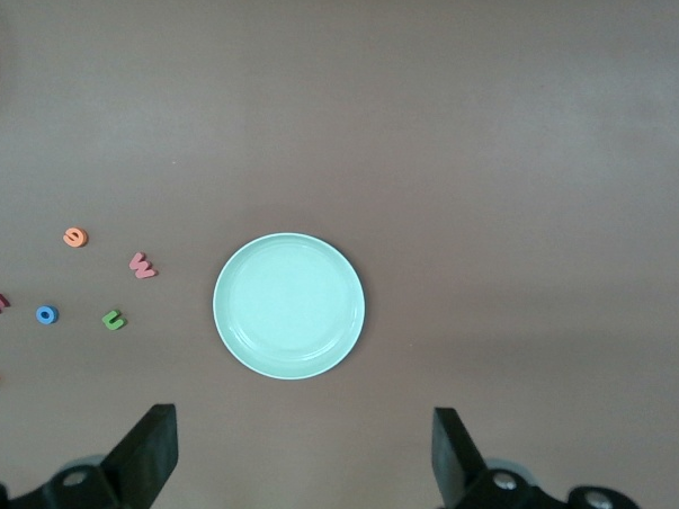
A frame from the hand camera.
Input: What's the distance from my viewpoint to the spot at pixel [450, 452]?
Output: approximately 12.2 cm
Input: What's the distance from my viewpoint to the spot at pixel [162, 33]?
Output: approximately 54.0 cm
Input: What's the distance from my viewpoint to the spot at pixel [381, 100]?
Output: approximately 55.0 cm
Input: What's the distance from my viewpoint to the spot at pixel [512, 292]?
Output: approximately 58.6 cm
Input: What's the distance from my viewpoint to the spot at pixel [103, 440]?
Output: approximately 63.0 cm
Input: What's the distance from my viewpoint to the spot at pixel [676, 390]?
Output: approximately 60.5 cm
